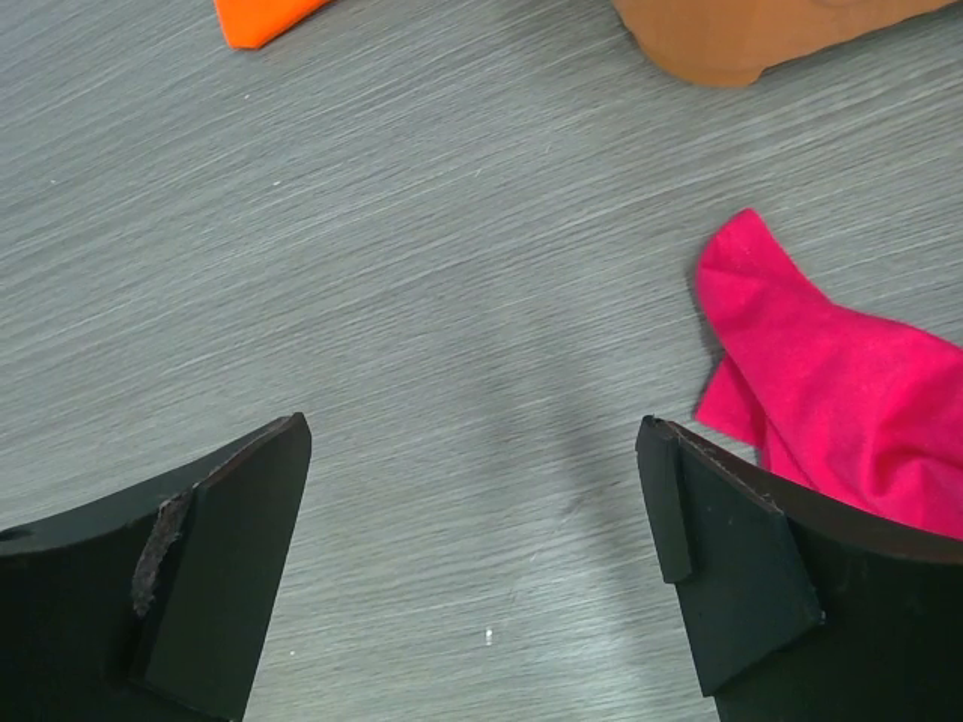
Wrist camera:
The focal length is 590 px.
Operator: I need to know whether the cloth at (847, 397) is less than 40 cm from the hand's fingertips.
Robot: yes
